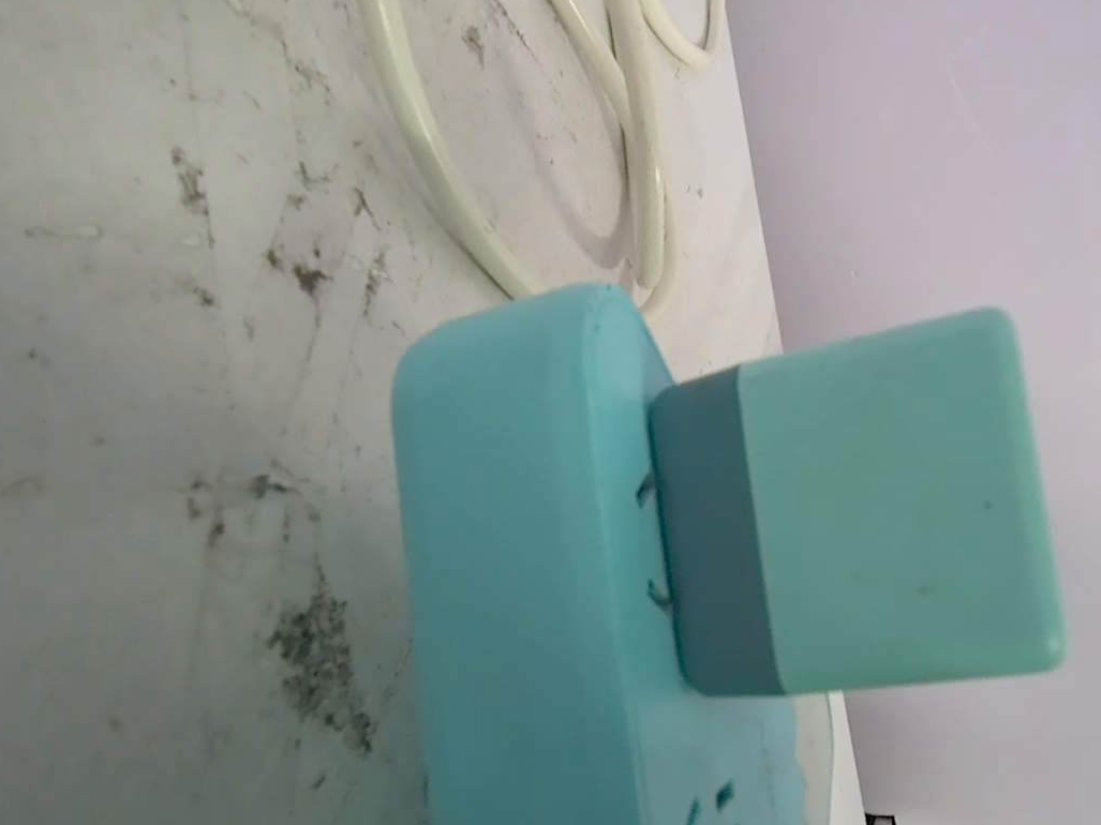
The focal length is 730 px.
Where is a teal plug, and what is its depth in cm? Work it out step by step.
Pixel: (866, 495)
Edges: (663, 545), (1042, 486)
Size in pixels = √((1042 - 663)² + (545 - 486)²) = 384 px
True size ≈ 4.4 cm
Distance from the camera = focal length · true size / size in pixels = 730 · 4.4 / 384 = 8.4 cm
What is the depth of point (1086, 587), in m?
0.460
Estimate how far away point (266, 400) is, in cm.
11.5
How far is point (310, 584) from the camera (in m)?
0.118
